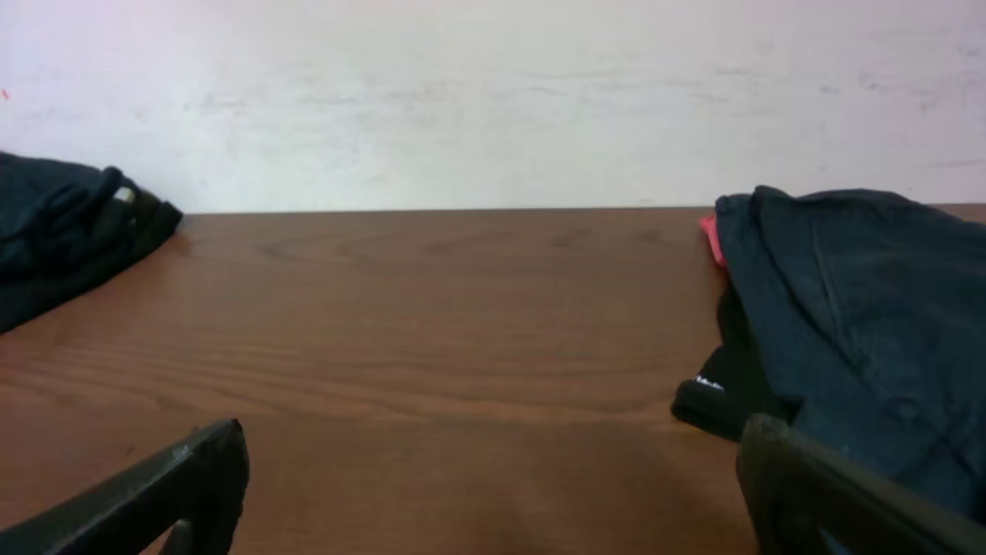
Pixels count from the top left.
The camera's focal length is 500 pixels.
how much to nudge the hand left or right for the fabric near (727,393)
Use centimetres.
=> 15.1 right
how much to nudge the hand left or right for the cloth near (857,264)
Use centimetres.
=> 28.9 right
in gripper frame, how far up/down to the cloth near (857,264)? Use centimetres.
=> 8.3 down
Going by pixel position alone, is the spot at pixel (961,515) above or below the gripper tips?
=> below
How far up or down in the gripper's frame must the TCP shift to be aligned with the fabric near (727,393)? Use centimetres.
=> 12.9 down
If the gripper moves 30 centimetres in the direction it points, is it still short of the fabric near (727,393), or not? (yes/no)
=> no
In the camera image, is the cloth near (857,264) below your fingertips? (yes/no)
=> no
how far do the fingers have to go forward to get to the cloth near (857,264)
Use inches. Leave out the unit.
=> 11.4
